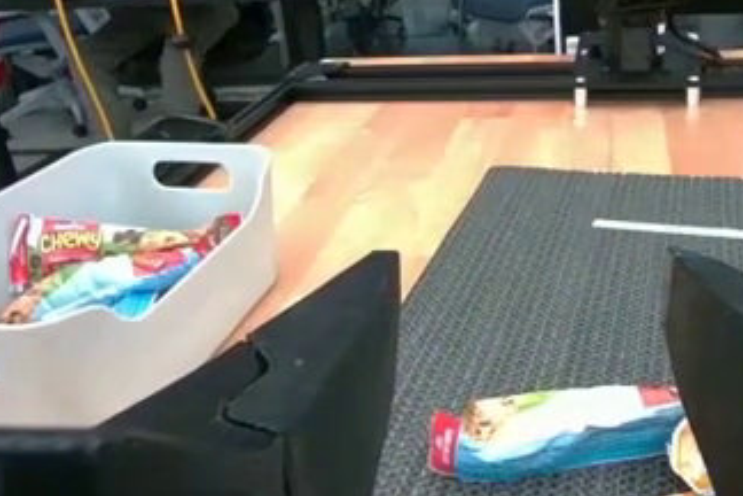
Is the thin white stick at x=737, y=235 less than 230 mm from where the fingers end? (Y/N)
N
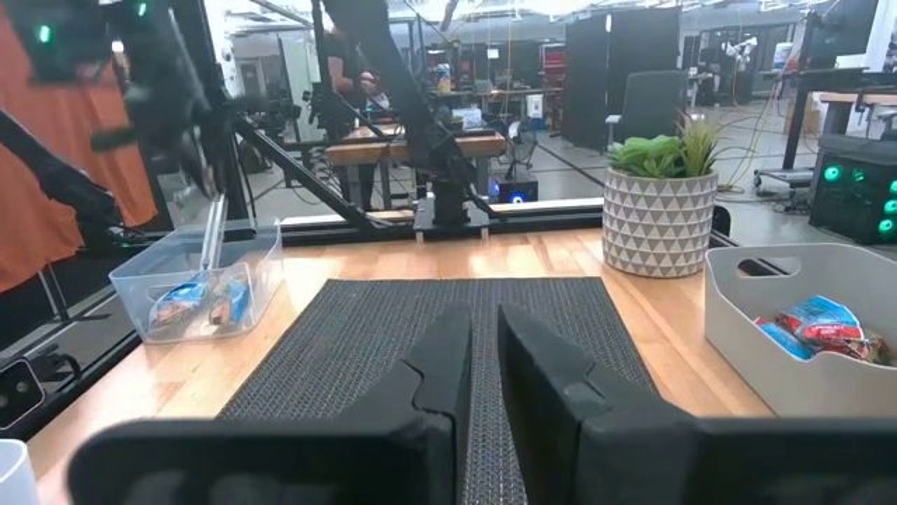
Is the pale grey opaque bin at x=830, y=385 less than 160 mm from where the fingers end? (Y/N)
N
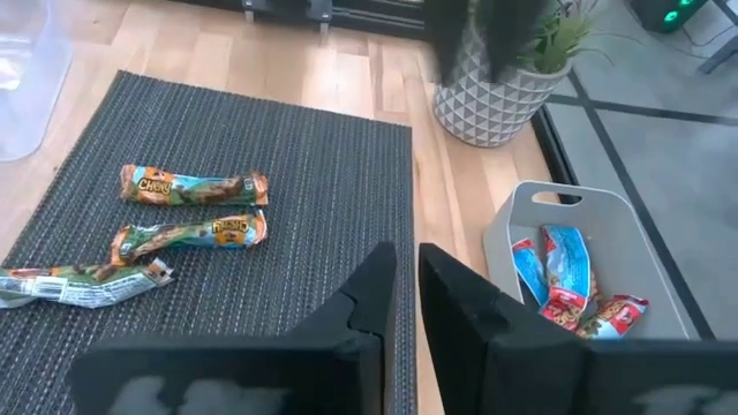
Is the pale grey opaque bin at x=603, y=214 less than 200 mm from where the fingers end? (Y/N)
N
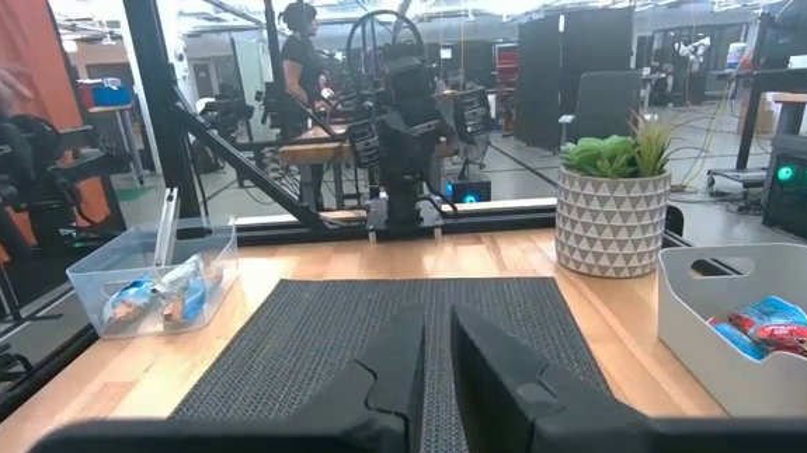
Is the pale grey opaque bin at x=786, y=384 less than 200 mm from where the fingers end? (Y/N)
N
